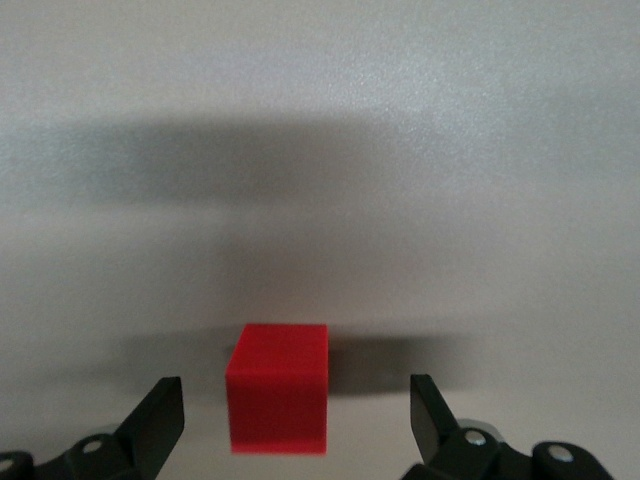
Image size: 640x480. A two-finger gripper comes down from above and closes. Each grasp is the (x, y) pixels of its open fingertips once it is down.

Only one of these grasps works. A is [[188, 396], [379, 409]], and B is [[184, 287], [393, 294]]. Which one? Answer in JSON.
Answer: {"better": "A", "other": "misses"}

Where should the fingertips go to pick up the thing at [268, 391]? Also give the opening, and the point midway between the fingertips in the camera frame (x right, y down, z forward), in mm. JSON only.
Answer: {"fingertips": [[215, 371], [352, 373]], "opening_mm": 56, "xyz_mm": [-16, 54, 158]}

